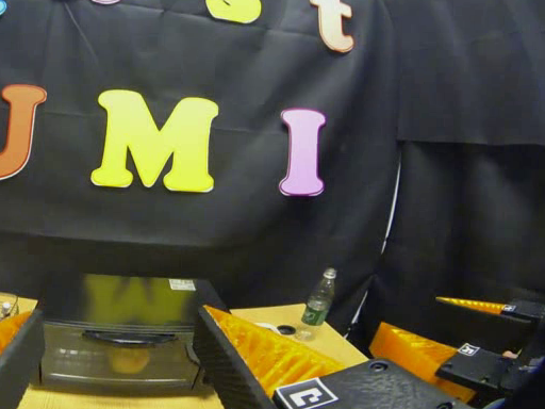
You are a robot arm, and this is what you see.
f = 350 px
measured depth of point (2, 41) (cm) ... 55
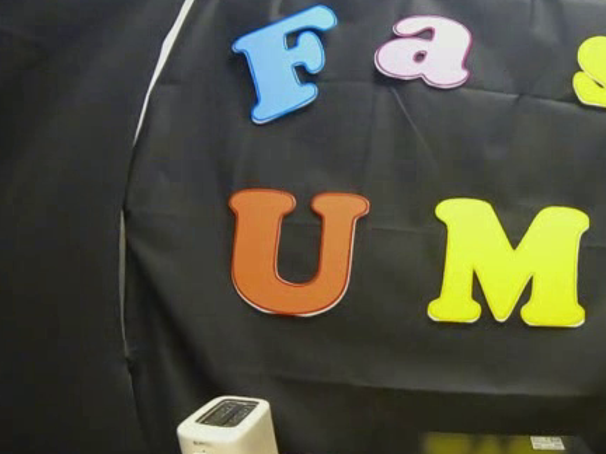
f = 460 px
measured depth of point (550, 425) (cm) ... 68
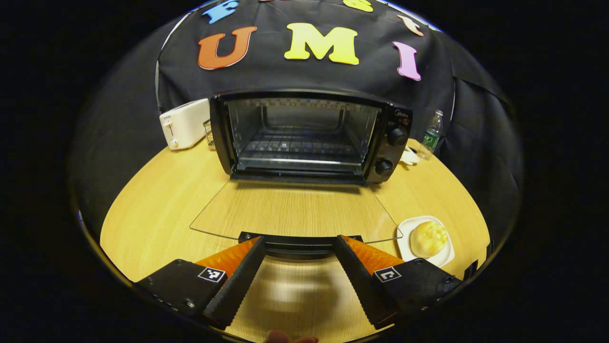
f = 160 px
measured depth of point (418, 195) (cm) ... 26
